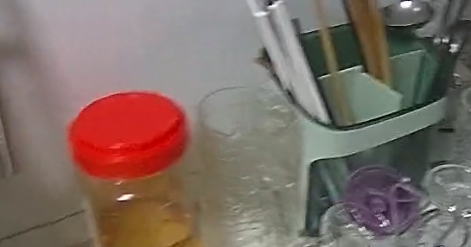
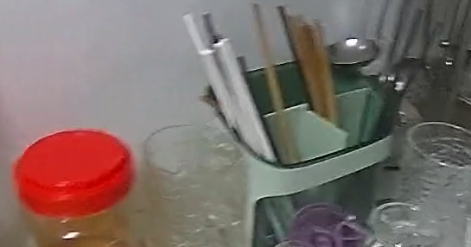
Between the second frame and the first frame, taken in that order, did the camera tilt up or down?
Down
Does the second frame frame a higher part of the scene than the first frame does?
Yes
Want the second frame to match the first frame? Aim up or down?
Down
